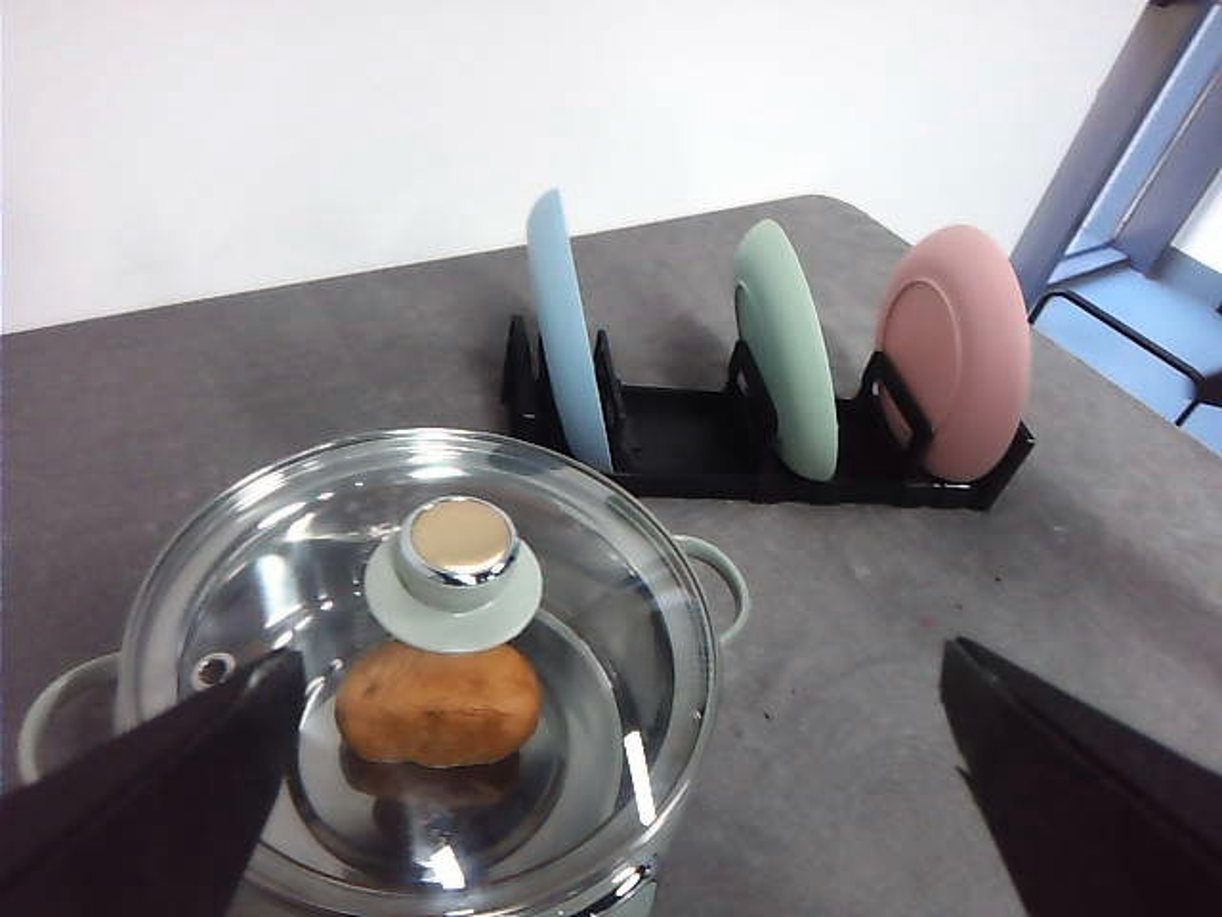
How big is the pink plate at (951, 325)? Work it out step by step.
Real size ≈ 17.7 cm
Edge pixels: (919, 242), (1003, 453)
Size in the image = √((1003 − 919)² + (453 − 242)²) = 227 px
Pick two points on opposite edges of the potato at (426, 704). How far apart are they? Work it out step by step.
Real size ≈ 9.3 cm
Edge pixels: (336, 701), (541, 708)
Size in the image = √((541 − 336)² + (708 − 701)²) = 205 px
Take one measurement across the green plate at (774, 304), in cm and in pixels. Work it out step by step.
Real size ≈ 19.0 cm
Edge pixels: (754, 229), (817, 481)
Size in the image = √((817 − 754)² + (481 − 229)²) = 260 px
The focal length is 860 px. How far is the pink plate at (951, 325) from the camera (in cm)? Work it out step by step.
Depth = focal length × real size / size in the image = 860 × 17.7 / 227 = 67.1 cm
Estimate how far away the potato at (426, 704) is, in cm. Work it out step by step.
Depth = focal length × real size / size in the image = 860 × 9.3 / 205 = 39.0 cm
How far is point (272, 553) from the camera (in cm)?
40.7
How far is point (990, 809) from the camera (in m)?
0.102
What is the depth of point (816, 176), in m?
1.137
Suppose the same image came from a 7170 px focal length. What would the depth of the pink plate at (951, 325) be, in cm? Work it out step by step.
Depth = focal length × real size / size in the image = 7170 × 17.7 / 227 = 559.1 cm
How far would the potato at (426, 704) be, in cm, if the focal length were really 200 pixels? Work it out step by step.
Depth = focal length × real size / size in the image = 200 × 9.3 / 205 = 9.1 cm
